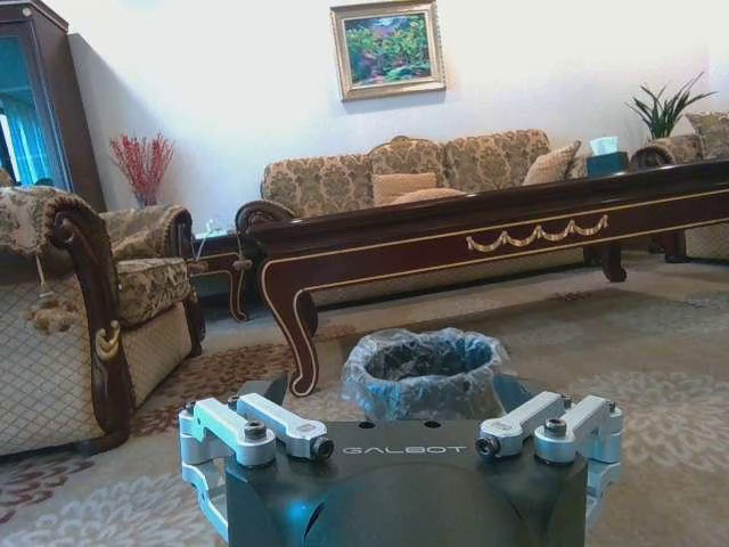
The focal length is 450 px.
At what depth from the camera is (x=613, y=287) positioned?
2082 mm

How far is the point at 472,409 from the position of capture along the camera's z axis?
61.0cm

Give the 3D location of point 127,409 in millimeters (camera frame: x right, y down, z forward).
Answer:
(-646, 351, 1201)

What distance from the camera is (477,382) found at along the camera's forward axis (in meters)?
0.608

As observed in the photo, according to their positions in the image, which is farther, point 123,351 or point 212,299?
point 212,299

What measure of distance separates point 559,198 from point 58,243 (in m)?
1.340

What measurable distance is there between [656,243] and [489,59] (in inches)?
72.18

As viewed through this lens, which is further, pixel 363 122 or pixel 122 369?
pixel 363 122

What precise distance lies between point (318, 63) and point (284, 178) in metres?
0.951

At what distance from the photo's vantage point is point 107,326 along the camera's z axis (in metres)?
1.170

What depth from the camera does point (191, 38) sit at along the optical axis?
10.365 ft

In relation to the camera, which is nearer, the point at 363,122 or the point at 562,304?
the point at 562,304

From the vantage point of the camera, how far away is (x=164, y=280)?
1.493m

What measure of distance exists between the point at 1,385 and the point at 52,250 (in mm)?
369

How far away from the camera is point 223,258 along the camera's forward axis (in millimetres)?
2542

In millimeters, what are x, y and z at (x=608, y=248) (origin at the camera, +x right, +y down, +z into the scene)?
(1152, -146, 2126)

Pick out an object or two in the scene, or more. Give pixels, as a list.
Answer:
- bin (425,370)

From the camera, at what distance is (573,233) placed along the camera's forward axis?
1.377m
